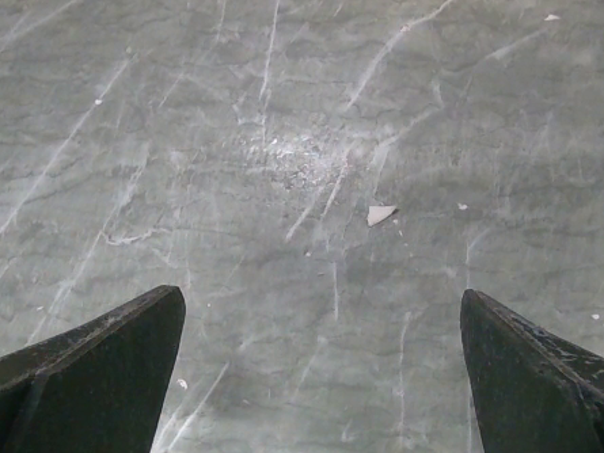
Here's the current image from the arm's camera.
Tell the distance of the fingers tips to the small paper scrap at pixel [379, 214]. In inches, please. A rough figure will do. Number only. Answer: 2
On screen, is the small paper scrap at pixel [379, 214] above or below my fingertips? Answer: above
